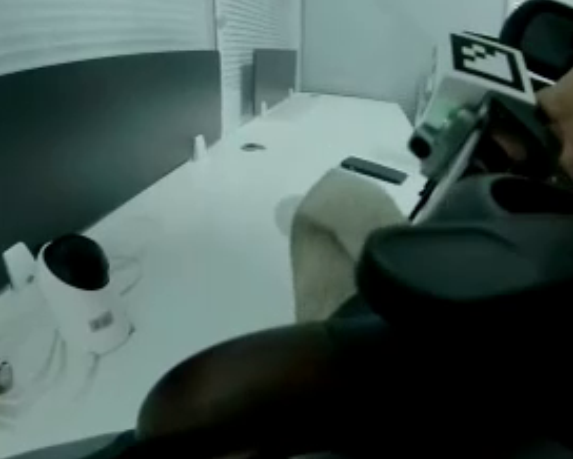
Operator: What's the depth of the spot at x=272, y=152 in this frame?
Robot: 849 mm.
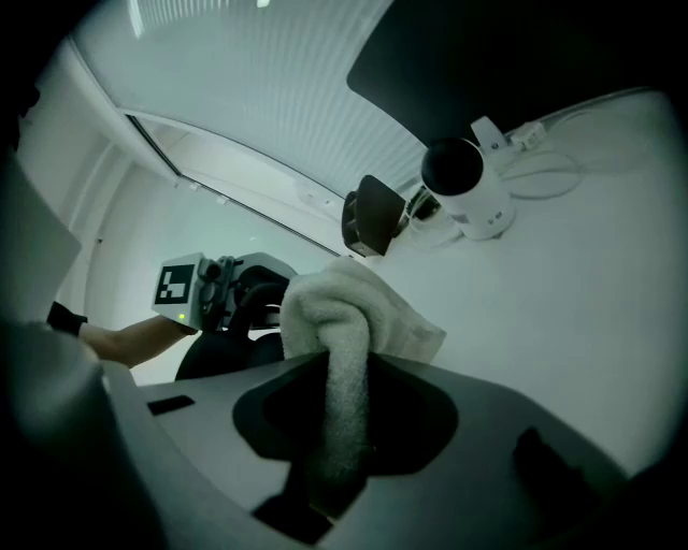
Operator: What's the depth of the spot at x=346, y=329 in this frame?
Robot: 96 mm.
